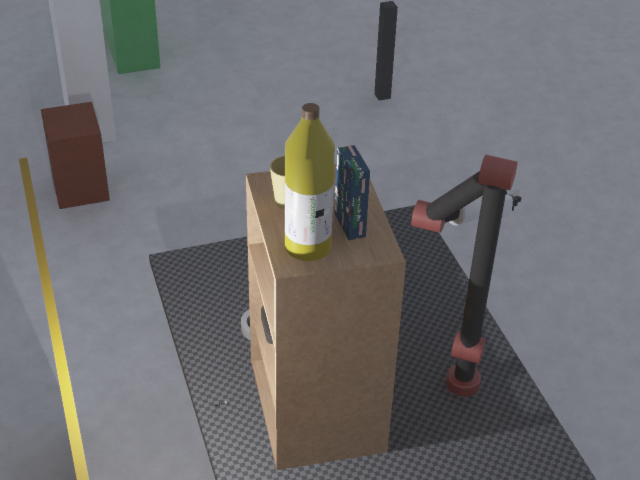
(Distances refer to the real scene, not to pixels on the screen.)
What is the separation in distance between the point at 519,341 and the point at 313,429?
4.726 ft

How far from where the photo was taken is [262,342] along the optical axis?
7.676 ft

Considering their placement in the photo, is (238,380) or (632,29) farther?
(632,29)

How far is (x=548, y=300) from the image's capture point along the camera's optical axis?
12.069ft

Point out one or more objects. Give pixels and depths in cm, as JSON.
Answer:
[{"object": "box", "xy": [351, 192], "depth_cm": 196.9}]

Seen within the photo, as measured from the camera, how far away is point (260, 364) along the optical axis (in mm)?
2538

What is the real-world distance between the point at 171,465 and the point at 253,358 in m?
0.726

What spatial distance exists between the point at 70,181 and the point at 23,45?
50.73 inches

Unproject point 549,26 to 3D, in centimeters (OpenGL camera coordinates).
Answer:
(111.7, 103.9, -518.5)

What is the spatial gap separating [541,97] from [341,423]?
2791 mm

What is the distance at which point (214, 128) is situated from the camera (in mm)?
4444

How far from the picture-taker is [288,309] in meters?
2.010

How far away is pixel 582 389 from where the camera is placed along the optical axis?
3364 mm

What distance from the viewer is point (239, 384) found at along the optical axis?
2500 mm

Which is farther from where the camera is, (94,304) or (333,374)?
(94,304)

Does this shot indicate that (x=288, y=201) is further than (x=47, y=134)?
No

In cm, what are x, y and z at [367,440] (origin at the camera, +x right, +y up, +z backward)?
(10.3, -43.6, -231.4)

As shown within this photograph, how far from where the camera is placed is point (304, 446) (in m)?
2.280
